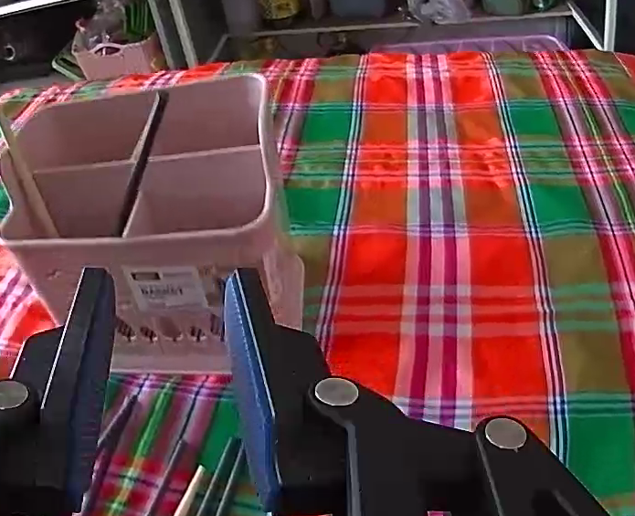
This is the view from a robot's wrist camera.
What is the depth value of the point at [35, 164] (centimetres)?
29.7 centimetres from the camera.
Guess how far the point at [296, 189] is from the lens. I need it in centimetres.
43.8 centimetres or so.
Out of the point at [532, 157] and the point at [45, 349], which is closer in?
Closer: the point at [45, 349]
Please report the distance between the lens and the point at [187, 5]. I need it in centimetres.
The point at [187, 5] sits about 118.3 centimetres away.
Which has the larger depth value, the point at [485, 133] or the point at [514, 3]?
The point at [514, 3] is further.
